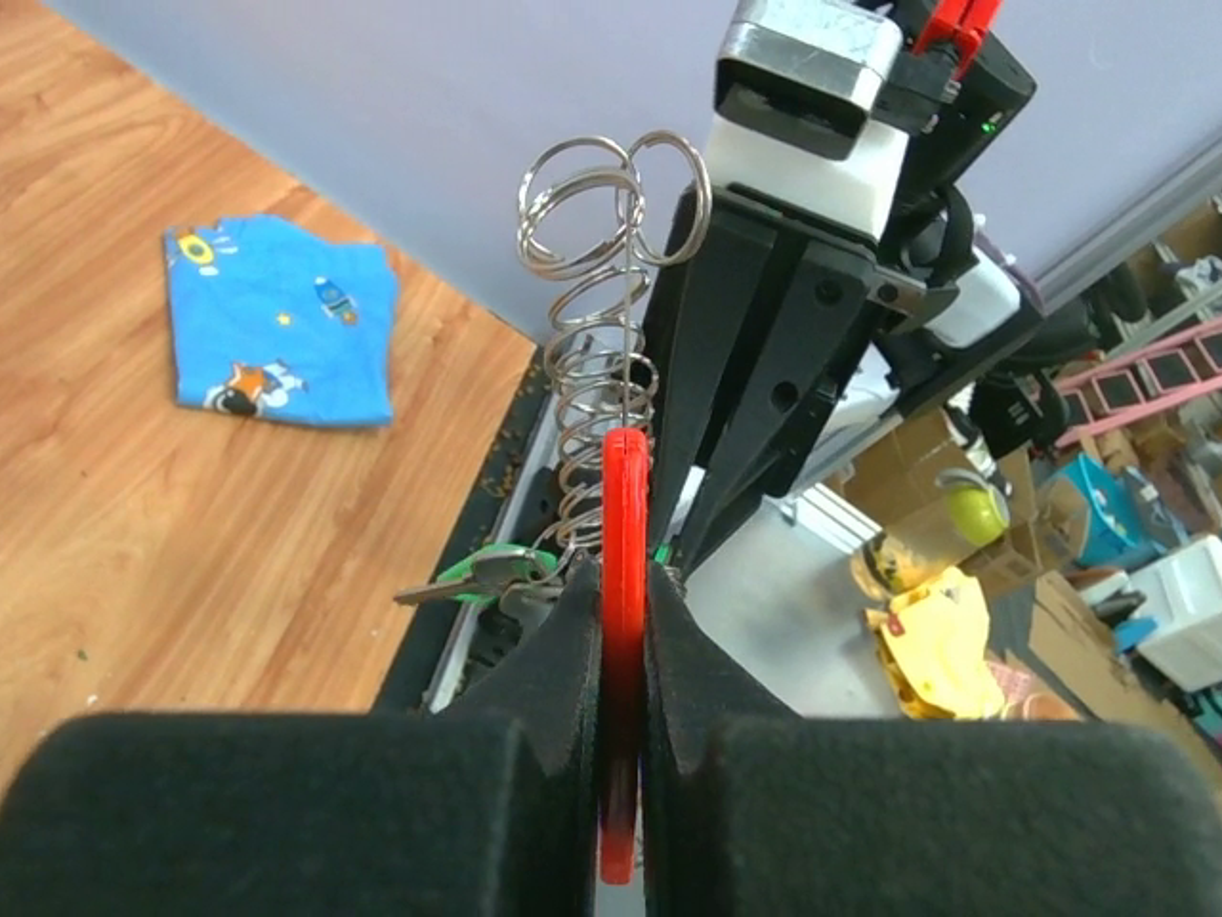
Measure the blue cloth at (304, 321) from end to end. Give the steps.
Physical size: about 16.0 cm
Endpoints: (172, 315), (392, 325)
Size in pixels = sqrt((392 - 172)^2 + (325 - 315)^2) = 220 px
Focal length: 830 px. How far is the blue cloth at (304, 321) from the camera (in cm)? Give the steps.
Depth = focal length * physical size / size in pixels = 830 * 16.0 / 220 = 60.4 cm
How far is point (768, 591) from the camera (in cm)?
81.9
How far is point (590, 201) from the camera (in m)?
0.768
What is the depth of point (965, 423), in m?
1.739
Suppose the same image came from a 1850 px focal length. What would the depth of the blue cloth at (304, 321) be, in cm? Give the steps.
Depth = focal length * physical size / size in pixels = 1850 * 16.0 / 220 = 134.5 cm
